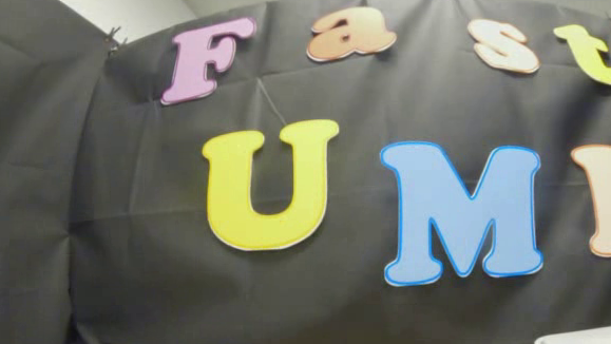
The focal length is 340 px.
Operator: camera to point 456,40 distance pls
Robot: Depth: 716 millimeters.
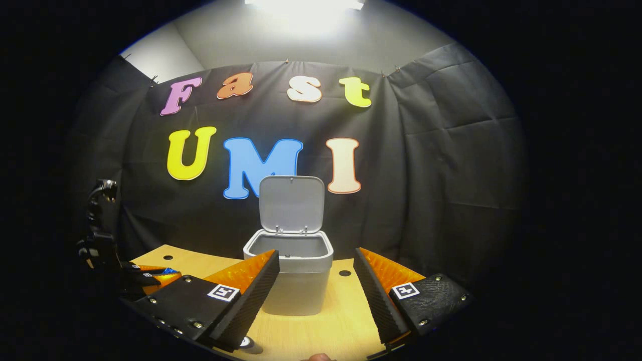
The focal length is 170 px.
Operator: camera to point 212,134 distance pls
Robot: Depth: 615 millimeters.
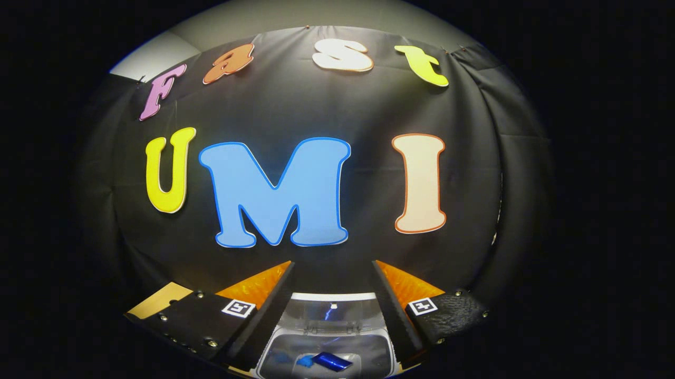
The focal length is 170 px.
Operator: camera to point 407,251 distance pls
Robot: Depth: 408 millimeters.
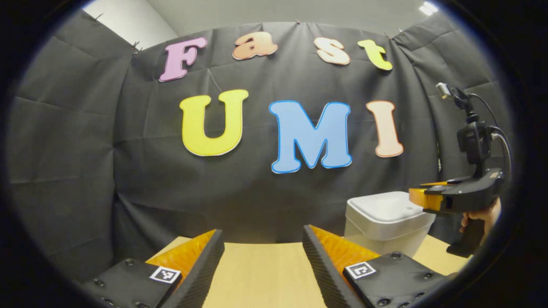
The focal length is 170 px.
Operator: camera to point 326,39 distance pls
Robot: Depth: 650 millimeters.
